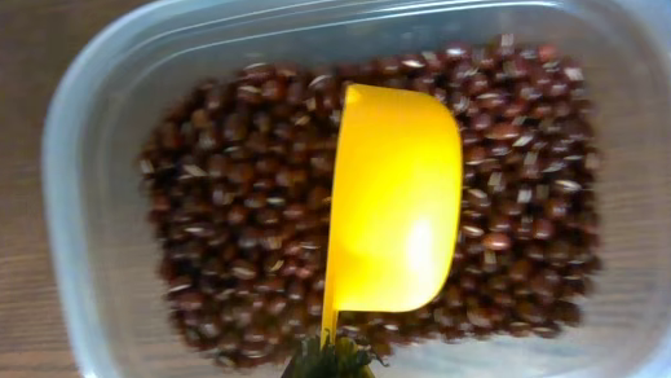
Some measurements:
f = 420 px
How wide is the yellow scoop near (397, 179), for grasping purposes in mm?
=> I'd put it at 30 mm.
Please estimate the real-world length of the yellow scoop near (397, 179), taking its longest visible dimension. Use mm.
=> Somewhere around 55 mm.
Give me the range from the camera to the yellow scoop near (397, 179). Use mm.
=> The yellow scoop near (397, 179) sits about 94 mm away.
